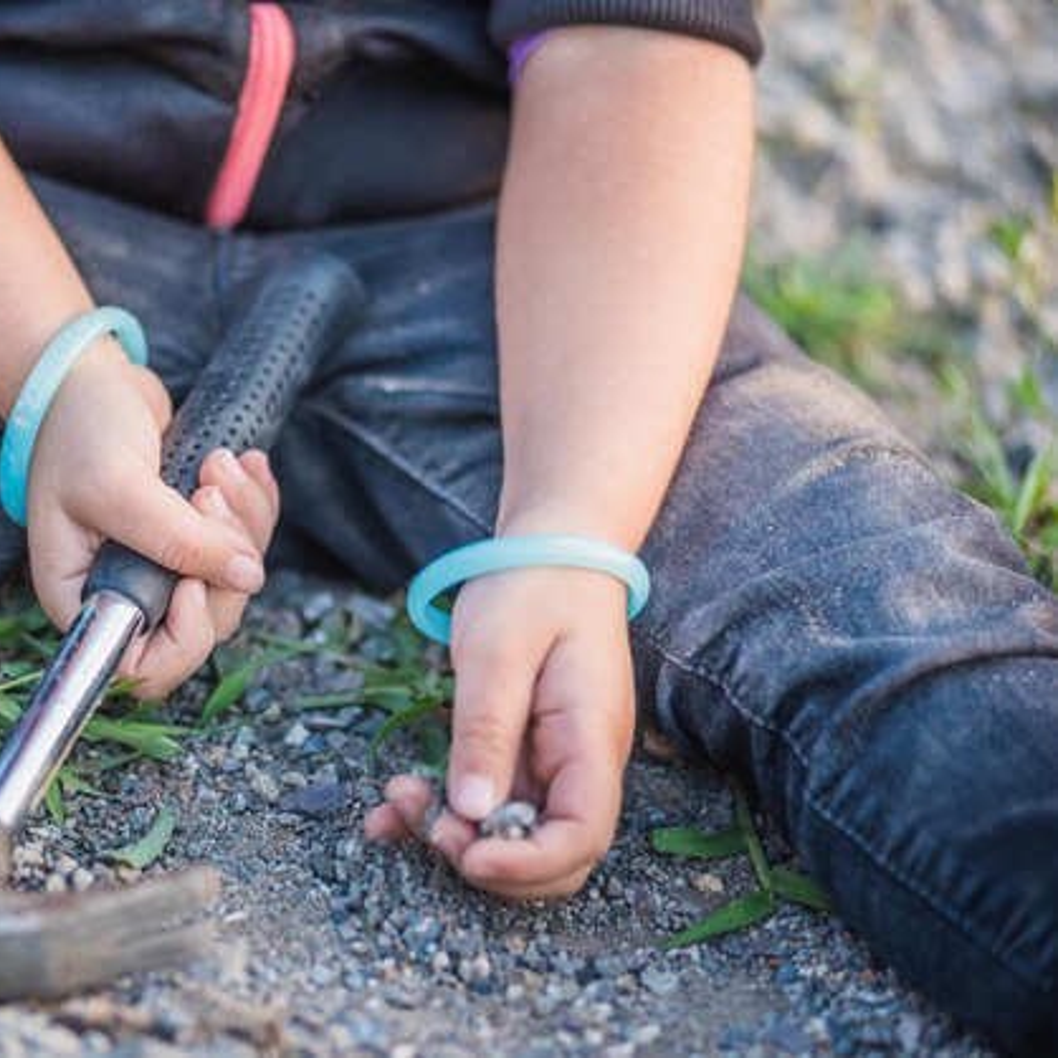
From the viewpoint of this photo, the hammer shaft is 73 centimeters away.
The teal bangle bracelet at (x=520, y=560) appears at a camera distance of 77 centimeters.
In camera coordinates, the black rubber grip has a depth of 82 centimeters.
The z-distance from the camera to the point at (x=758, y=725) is 76 centimeters.
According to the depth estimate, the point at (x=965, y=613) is 76 centimeters from the camera.
